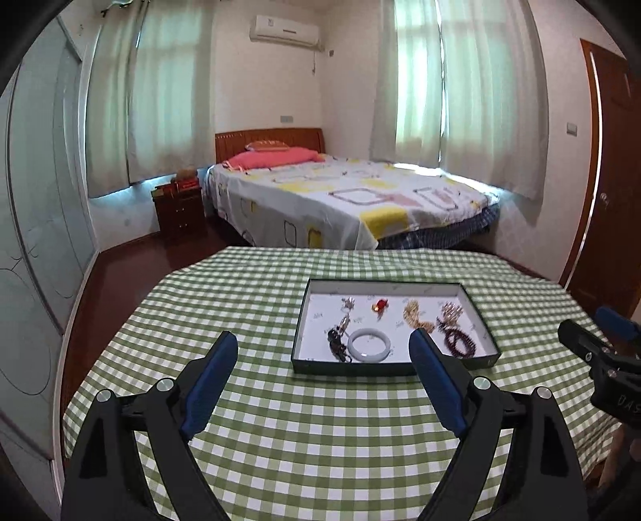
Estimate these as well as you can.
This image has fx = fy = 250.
[request] Give the range difference of the spot at pixel (425, 180) relative to the spot at pixel (451, 287). [feet] Reply in plain English.
[reply] About 3.3 ft further away.
[request] Work out how far the spot at pixel (357, 104) is from the camera's viewpoint. [feet] Reply in plain English.
[reply] About 7.3 ft.
[request] How much more depth does the spot at pixel (232, 217) have than the spot at pixel (366, 195) (feet)? Reply in plain English.
[reply] Roughly 2.3 ft.
[request] Distance of the spot at pixel (366, 195) relative to the spot at pixel (357, 104) (feet)? Reply in plain English.
[reply] It comes to 6.3 ft.
